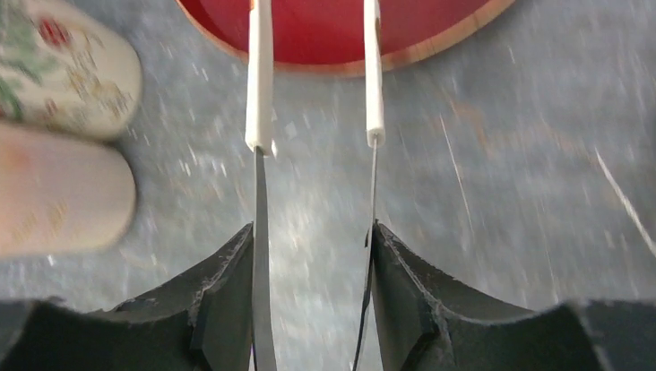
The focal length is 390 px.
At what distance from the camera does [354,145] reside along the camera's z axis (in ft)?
0.865

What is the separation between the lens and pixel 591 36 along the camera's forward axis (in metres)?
0.232

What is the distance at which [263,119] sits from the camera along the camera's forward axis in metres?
0.141

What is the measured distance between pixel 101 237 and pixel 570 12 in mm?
352

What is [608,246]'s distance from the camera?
0.720 ft

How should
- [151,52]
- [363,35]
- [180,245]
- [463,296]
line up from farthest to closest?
[151,52]
[180,245]
[363,35]
[463,296]

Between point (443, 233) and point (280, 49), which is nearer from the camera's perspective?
point (443, 233)

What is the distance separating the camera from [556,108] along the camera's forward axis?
0.765 ft

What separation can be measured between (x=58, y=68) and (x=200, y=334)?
0.253 m

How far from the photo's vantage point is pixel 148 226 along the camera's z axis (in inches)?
11.84

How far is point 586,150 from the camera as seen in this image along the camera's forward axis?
0.745 feet

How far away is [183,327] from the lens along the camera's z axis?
2.46 inches

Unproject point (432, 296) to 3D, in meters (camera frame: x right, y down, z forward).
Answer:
(0.021, 0.023, 0.080)

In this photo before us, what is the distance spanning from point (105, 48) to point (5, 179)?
124mm

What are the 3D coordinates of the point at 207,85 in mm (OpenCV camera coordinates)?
(-94, -78, 299)

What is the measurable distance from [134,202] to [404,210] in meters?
0.208

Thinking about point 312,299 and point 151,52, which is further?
point 151,52

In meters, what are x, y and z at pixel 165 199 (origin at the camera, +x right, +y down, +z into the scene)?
(-0.127, 0.011, 0.299)

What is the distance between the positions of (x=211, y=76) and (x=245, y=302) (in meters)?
0.231

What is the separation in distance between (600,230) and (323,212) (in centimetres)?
16.4

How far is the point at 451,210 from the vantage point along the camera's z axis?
9.58 inches

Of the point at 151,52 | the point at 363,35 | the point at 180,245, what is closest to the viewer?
the point at 363,35

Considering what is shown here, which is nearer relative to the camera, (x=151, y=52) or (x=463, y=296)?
(x=463, y=296)
